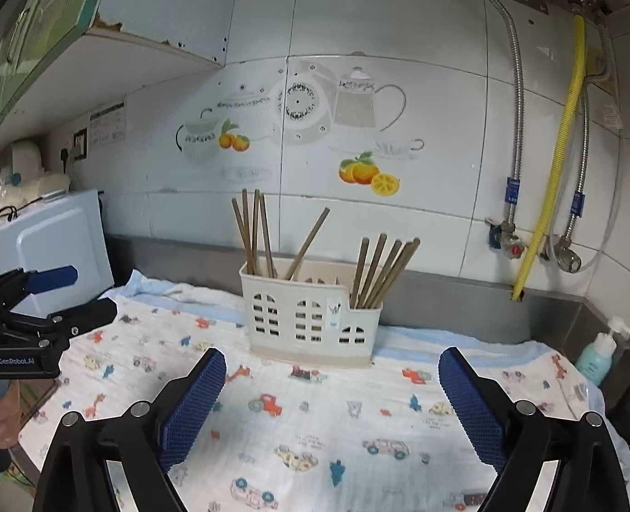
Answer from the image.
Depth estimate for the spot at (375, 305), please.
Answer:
The spot at (375, 305) sits about 14.0in away.
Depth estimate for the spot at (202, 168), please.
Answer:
The spot at (202, 168) sits about 19.5in away.
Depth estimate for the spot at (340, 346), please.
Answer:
The spot at (340, 346) sits about 15.2in away.
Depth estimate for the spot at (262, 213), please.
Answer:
The spot at (262, 213) sits about 16.3in away.
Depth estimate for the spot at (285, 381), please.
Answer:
The spot at (285, 381) sits about 14.5in away.
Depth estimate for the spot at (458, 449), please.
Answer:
The spot at (458, 449) sits about 9.8in away.
